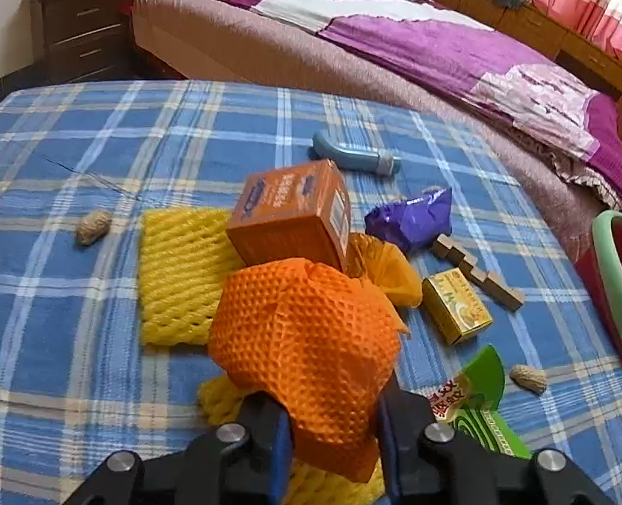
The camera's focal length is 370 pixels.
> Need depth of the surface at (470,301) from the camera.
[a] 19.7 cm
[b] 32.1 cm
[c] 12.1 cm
[a]
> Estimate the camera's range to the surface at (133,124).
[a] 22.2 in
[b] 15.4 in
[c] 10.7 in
[c]
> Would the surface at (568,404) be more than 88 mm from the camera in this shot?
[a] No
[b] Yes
[b]
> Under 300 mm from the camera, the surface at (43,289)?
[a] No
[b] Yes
[b]
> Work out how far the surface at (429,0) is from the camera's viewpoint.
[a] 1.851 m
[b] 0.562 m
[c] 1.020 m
[a]
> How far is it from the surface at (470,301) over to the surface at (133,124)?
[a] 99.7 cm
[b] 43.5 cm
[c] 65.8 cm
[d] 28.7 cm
[d]
